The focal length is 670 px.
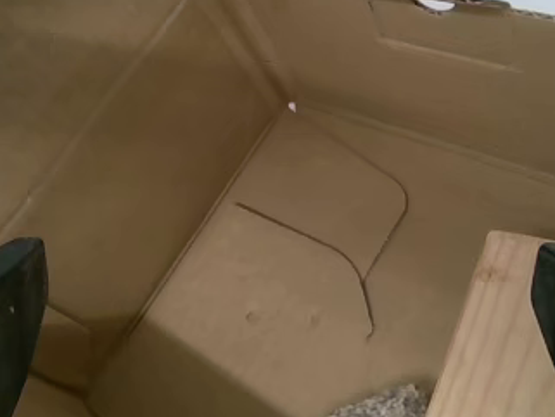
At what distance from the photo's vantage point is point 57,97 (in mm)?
270

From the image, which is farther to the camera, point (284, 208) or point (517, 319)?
point (284, 208)

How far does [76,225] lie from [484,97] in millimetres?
183

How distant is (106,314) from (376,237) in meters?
0.136

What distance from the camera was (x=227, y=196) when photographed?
364 millimetres

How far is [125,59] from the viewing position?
0.940 feet

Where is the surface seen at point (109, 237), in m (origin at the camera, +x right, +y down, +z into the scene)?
(-0.079, 0.014, 0.314)

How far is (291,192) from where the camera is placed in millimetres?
350

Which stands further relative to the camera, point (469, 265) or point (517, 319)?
point (469, 265)

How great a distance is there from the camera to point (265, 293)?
12.79 inches

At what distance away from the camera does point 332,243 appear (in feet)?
1.064

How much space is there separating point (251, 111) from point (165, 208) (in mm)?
73

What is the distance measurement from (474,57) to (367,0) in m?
0.045

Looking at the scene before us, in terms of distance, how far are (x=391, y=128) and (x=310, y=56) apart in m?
0.057

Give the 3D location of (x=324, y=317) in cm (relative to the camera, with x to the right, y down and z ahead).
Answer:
(2.1, 4.8, 30.6)

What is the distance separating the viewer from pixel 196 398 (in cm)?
31.3

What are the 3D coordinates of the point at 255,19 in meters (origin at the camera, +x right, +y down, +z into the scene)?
(-0.011, -0.092, 0.320)

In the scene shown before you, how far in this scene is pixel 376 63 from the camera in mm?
296

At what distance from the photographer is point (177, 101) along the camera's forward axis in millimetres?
317

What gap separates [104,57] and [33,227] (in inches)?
3.09

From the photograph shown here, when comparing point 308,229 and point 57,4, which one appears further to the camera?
point 308,229
